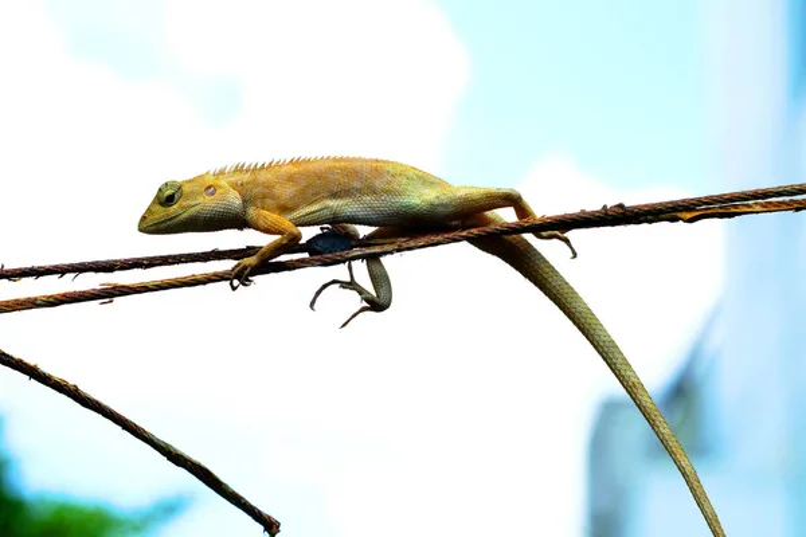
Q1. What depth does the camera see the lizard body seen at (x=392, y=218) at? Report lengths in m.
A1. 0.341

